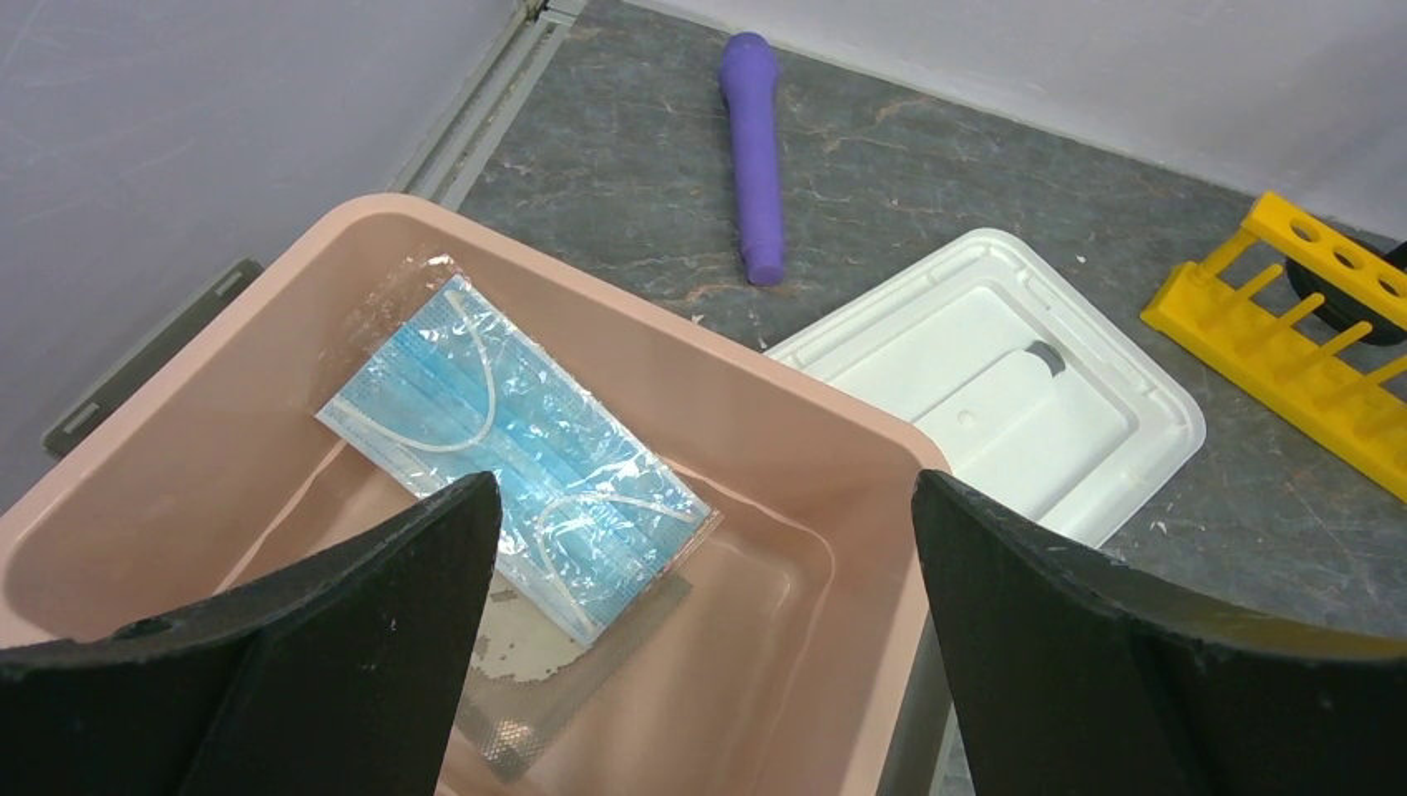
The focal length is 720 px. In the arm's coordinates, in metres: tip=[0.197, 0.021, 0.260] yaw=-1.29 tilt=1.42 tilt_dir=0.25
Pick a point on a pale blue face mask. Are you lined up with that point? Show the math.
Pale blue face mask: at (516, 450)
Where the gripper would land, going straight down: (634, 685)
Gap right in the image ≈ -0.066 m
Gap up in the image ≈ 0.097 m
Image right, in the arm's axes = (cos(yaw), sin(yaw)) = (cos(-1.29), sin(-1.29)) = (0.277, -0.961)
Image up, in the arm's axes = (-sin(yaw), cos(yaw)) = (0.961, 0.277)
Move = gap right × image right + gap up × image up = -0.066 × (0.277, -0.961) + 0.097 × (0.961, 0.277) = (0.075, 0.090) m
New position = tip + move = (0.197, 0.021) + (0.075, 0.090) = (0.272, 0.111) m
Distance to move = √(0.075² + 0.090²) = 0.117 m
Lined up (within 0.02 m)? 0.117 ≥ 0.02, so no
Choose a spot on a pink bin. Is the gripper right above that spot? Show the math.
Pink bin: at (664, 325)
Where the gripper would land, going straight down: (634, 685)
Gap right in the image ≈ -0.002 m
Gap up in the image ≈ 0.119 m
Image right, in the arm's axes = (cos(yaw), sin(yaw)) = (cos(-1.29), sin(-1.29)) = (0.277, -0.961)
Image up, in the arm's axes = (-sin(yaw), cos(yaw)) = (0.961, 0.277)
Move = gap right × image right + gap up × image up = -0.002 × (0.277, -0.961) + 0.119 × (0.961, 0.277) = (0.114, 0.035) m
New position = tip + move = (0.197, 0.021) + (0.114, 0.035) = (0.311, 0.056) m
Distance to move = √(0.114² + 0.035²) = 0.119 m
Lined up (within 0.02 m)? 0.119 ≥ 0.02, so no
